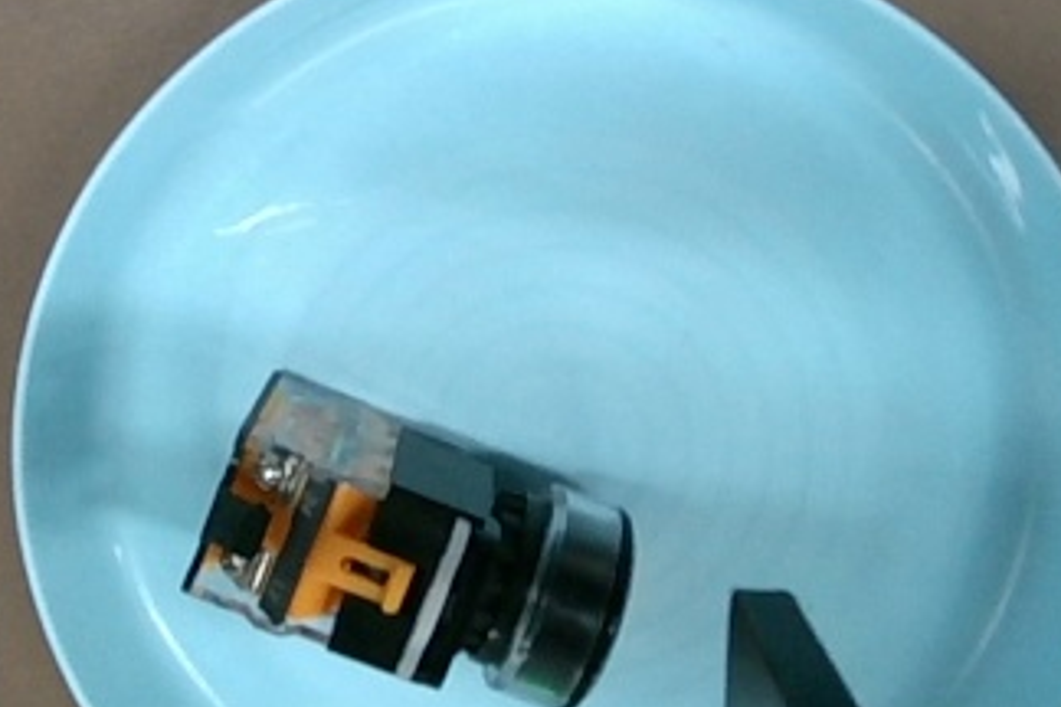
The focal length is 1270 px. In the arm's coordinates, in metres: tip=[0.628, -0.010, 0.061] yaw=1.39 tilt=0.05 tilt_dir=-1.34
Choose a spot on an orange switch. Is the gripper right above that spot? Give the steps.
Orange switch: at (407, 544)
Spot straight below the gripper: (375, 558)
Offset right in the picture ~ 0.005 m
Offset up in the picture ~ 0.002 m
Picture right, in the arm's axes = (cos(yaw), sin(yaw)) = (cos(1.39), sin(1.39)) = (0.180, 0.984)
Picture up, in the arm's axes = (-sin(yaw), cos(yaw)) = (-0.984, 0.180)
Move = offset right * picture right + offset up * picture up = 0.005 * (0.180, 0.984) + 0.002 * (-0.984, 0.180) = (-0.001, 0.005) m
New position = tip + move = (0.628, -0.010) + (-0.001, 0.005) = (0.627, -0.005) m
Length of the move = sqrt((-0.001)**2 + 0.005**2) = 0.005 m
Lined up (within 0.02 m)? 0.005 < 0.02, so yes
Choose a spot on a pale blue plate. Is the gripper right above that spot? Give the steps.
Pale blue plate: at (686, 198)
Spot straight below the gripper: (375, 558)
Offset right in the picture ~ 0.050 m
Offset up in the picture ~ 0.052 m
Picture right, in the arm's axes = (cos(yaw), sin(yaw)) = (cos(1.39), sin(1.39)) = (0.180, 0.984)
Picture up, in the arm's axes = (-sin(yaw), cos(yaw)) = (-0.984, 0.180)
Move = offset right * picture right + offset up * picture up = 0.050 * (0.180, 0.984) + 0.052 * (-0.984, 0.180) = (-0.042, 0.059) m
New position = tip + move = (0.628, -0.010) + (-0.042, 0.059) = (0.586, 0.049) m
Length of the move = sqrt((-0.042)**2 + 0.059**2) = 0.072 m
Lined up (within 0.02 m)? 0.072 >= 0.02, so no
